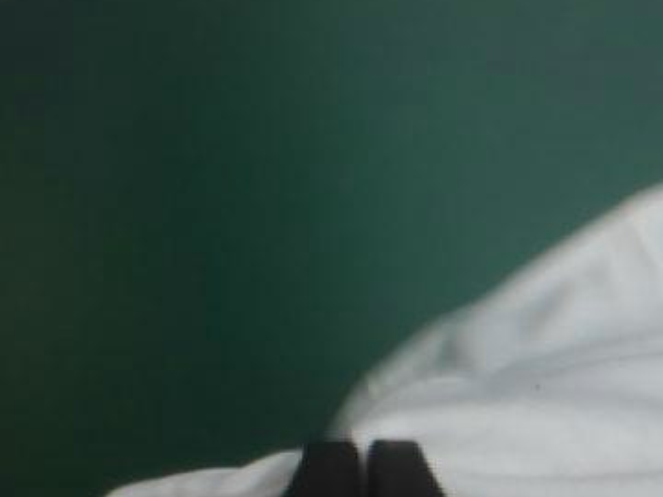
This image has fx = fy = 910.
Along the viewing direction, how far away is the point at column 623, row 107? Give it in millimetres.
Looking through the camera, the point at column 623, row 107 is about 433mm away.
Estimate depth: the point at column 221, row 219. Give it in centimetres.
The camera sees the point at column 221, row 219 at a depth of 42.9cm.
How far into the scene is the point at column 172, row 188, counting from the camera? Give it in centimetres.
The point at column 172, row 188 is at a depth of 43.8cm.
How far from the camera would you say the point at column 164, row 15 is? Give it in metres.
The point at column 164, row 15 is at a depth of 0.478m.
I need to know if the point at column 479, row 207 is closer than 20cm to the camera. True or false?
False
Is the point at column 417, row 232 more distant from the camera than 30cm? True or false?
True
